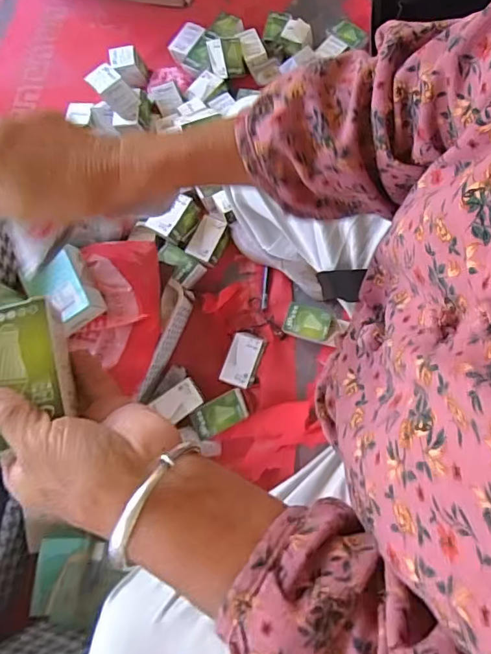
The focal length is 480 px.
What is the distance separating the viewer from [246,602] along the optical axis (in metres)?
0.265

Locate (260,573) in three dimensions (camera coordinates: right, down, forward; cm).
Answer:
(1.4, 11.1, 26.8)

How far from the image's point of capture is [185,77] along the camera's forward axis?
989 millimetres

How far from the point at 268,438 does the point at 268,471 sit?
4.8 centimetres

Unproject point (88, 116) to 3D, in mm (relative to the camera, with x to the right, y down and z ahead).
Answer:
(-299, -428, 960)

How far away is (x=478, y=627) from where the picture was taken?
0.182m

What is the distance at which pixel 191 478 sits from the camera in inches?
11.52

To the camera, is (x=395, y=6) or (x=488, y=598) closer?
(x=488, y=598)

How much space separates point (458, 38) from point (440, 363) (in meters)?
0.171

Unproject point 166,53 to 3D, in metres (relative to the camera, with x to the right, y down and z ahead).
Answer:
(-0.181, -0.643, 1.055)

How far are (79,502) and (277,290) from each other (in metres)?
0.660

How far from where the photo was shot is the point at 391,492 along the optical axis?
9.55 inches

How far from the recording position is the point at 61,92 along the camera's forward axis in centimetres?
110.3

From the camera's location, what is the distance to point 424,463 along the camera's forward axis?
21.5 cm

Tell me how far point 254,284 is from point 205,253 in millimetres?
108

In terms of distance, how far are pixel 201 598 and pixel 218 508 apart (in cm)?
3.7

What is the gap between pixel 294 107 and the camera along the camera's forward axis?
28.9 cm

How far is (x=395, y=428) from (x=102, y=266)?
584mm

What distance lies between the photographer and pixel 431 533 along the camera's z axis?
8.53 inches
